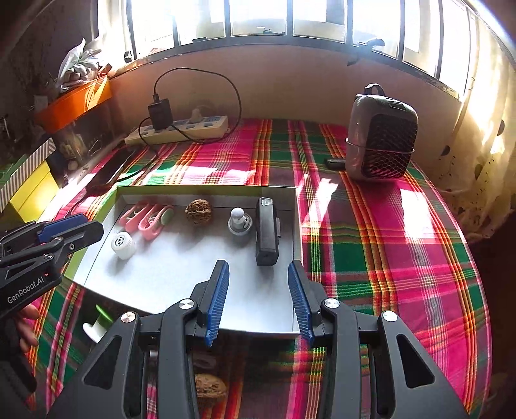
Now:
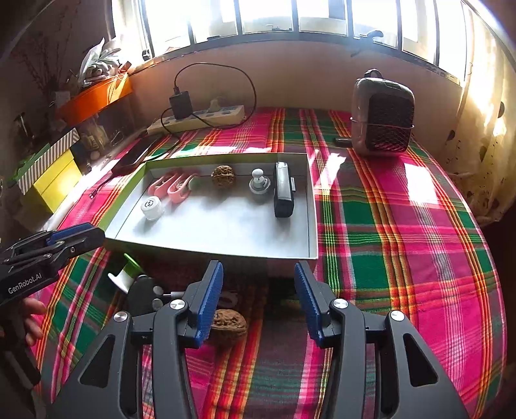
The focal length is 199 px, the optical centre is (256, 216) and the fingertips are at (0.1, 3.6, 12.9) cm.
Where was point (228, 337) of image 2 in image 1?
[208, 402]
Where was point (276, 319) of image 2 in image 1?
[257, 380]
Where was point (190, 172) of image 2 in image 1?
[163, 203]
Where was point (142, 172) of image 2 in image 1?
[114, 198]
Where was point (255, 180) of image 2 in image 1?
[235, 221]
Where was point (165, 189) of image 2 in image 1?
[137, 223]
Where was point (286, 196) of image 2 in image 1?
[270, 245]
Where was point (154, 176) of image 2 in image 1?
[127, 203]
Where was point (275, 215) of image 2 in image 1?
[256, 264]
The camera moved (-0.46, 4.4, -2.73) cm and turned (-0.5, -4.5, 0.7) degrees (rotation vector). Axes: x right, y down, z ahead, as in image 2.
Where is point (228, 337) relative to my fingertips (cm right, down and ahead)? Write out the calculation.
Match in image 1: (208, 402)
Lens distortion: too large to triangulate
Depth ≈ 12.0 cm
Right of the camera ≈ -2.0 cm
Down from the camera ≈ 8.5 cm
From the fingertips = (right, down, depth) - fingertips = (-2.0, 8.5, 12.0) - (0.1, 3.6, 12.9) = (-2.1, 4.9, -0.9) cm
If I closed now, would that point be between the fingertips? no
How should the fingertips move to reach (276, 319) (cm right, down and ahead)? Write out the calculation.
Match in image 1: (257, 380)
Lens distortion: too large to triangulate
Depth ≈ 14.2 cm
Right of the camera ≈ 1.6 cm
Down from the camera ≈ 8.2 cm
From the fingertips = (right, down, depth) - fingertips = (1.6, 8.2, 14.2) - (0.1, 3.6, 12.9) = (1.5, 4.6, 1.3) cm
If I closed now, would that point be between the fingertips? no
